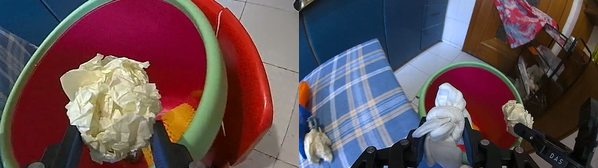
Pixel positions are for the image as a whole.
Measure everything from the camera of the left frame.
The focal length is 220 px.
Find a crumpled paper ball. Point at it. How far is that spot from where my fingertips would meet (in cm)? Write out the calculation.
Where the fingertips would meet: at (118, 130), depth ≈ 12.9 cm
Crumpled paper ball: at (112, 106), depth ≈ 11.1 cm
Ahead = object depth - fingertip depth = 11.1 - 12.9 = -1.8 cm
Right of the fingertips ≈ -0.3 cm
Down from the fingertips ≈ -1.8 cm
Distance = √(ahead² + right² + down²) = √((-1.8)² + (-0.3)² + (-1.8)²) = 2.6 cm
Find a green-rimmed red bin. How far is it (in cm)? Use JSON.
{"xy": [211, 83], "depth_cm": 14.1}
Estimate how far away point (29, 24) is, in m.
0.820
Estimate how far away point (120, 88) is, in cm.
11.4
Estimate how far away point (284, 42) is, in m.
0.638
